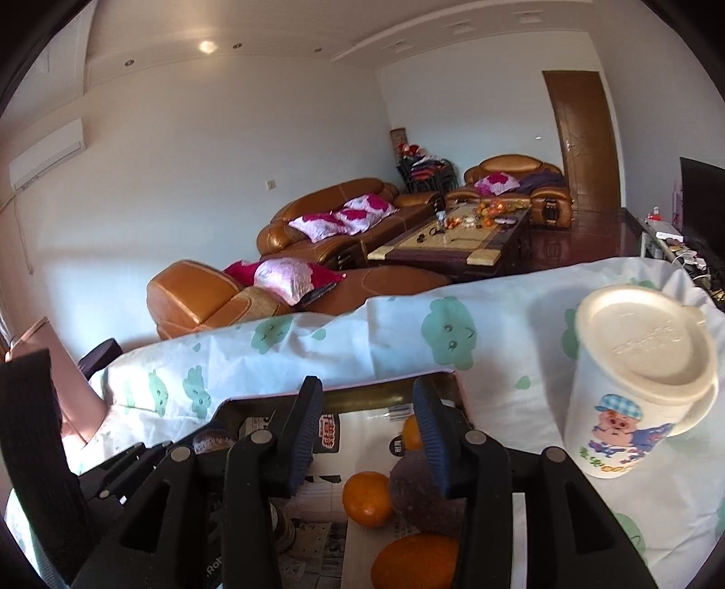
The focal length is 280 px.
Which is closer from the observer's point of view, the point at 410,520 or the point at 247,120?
the point at 410,520

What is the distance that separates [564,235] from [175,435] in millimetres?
3300

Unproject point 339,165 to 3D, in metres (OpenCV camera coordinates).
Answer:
(-0.336, -1.844, 3.153)

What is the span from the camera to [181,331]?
1217mm

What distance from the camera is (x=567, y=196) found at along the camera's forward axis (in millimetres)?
2189

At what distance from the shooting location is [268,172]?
2.483 meters

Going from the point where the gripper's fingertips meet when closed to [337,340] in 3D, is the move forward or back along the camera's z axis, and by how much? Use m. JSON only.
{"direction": "forward", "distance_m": 0.110}

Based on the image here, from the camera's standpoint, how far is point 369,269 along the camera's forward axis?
1550 millimetres

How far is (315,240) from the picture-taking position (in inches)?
88.00

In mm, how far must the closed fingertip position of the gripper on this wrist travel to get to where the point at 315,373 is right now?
109

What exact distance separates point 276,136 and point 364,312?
3.071m

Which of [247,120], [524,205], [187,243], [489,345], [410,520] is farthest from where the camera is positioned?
[247,120]

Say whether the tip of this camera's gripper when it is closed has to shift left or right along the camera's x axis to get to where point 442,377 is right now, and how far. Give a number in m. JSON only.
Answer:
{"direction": "right", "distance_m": 0.053}

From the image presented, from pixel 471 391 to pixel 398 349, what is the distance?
0.221 feet

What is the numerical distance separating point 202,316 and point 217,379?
91.9 centimetres

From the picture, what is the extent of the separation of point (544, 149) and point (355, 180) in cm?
266.3

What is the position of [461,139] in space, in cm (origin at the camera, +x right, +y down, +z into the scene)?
(139.9, -252.9, 333.3)

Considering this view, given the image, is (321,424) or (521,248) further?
(521,248)

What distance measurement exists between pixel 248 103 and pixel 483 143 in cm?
311.0

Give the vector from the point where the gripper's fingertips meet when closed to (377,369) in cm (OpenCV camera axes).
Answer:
(0.8, 0.9, 9.0)

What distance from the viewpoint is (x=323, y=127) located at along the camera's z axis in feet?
9.494

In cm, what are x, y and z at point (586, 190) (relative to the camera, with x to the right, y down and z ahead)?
(303.1, -168.1, 265.4)

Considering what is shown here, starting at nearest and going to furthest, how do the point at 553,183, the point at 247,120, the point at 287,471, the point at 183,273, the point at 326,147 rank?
the point at 287,471
the point at 183,273
the point at 247,120
the point at 553,183
the point at 326,147

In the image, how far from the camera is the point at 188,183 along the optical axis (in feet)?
6.196

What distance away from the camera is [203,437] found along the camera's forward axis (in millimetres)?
144

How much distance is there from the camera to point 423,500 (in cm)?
10.1

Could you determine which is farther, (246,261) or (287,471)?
(246,261)
